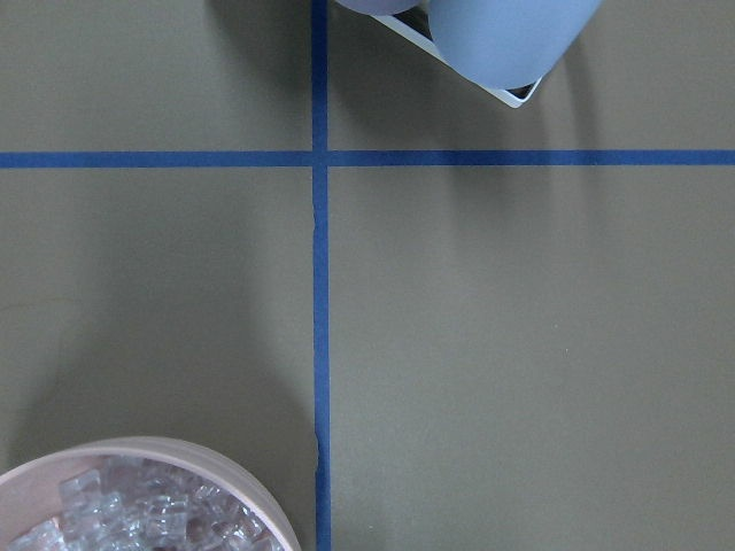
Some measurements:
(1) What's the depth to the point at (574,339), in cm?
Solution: Looks like 35.6cm.
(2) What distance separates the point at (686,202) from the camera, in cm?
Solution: About 35.5cm.
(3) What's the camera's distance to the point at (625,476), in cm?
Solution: It's roughly 36.1cm from the lens.
